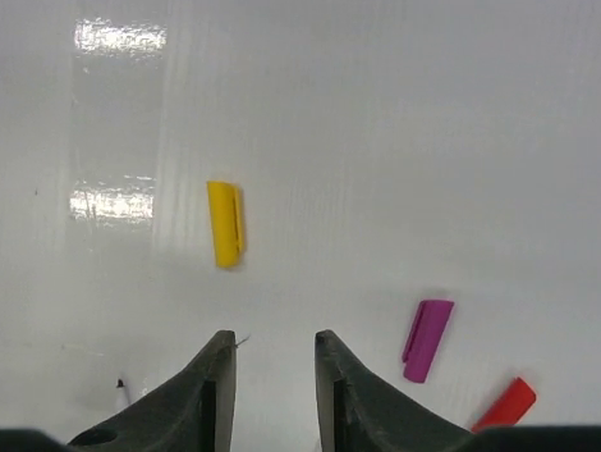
Input: If I put my fingers on the right side of the purple cap at (x=432, y=313), from the camera's view, are they between the purple cap at (x=432, y=313) and the yellow cap at (x=223, y=193)?
Output: no
Input: To set a cup down as far from the purple cap at (x=432, y=313) as possible, which side of the image should it go on, left or right?
Output: left
Input: If paint floods the photo upward from the bottom, does the yellow cap at (x=223, y=193) stay clear of it longer than the purple cap at (x=432, y=313)?
Output: yes
